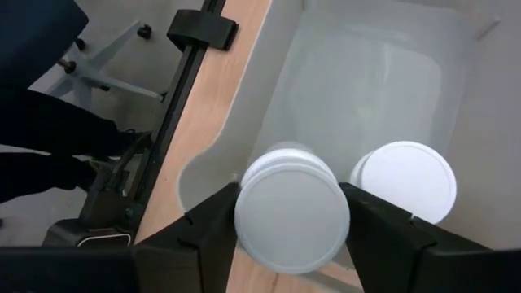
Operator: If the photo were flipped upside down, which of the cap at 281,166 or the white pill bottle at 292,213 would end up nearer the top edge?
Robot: the white pill bottle
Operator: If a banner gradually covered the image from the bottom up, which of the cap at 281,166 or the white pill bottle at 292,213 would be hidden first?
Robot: the white pill bottle
